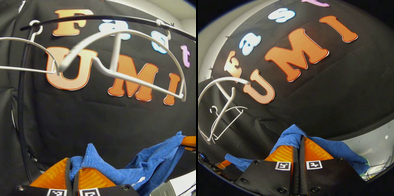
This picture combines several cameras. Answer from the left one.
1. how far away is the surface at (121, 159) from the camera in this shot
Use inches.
37.2 inches.
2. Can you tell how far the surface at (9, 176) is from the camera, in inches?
21.0 inches.
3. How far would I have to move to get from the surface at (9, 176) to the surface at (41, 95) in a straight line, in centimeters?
89.8 centimeters.
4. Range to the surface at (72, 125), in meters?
0.824 meters.
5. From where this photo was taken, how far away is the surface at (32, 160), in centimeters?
85.9 centimeters.
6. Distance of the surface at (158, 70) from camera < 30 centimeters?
No.
